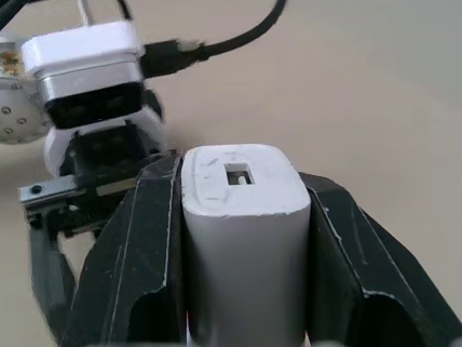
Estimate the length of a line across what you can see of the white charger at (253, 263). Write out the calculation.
Actual size ≈ 2.0 cm
Edges: (189, 265), (305, 263)
Size in the image = √((305 − 189)² + (265 − 263)²) = 116 px
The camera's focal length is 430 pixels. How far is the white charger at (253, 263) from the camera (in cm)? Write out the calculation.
Depth = focal length × actual size / size in the image = 430 × 2.0 / 116 = 7.4 cm
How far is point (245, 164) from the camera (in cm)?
8.4
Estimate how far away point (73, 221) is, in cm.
21.1
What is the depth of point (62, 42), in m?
0.176
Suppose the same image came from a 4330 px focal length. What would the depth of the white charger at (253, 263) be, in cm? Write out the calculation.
Depth = focal length × actual size / size in the image = 4330 × 2.0 / 116 = 74.7 cm
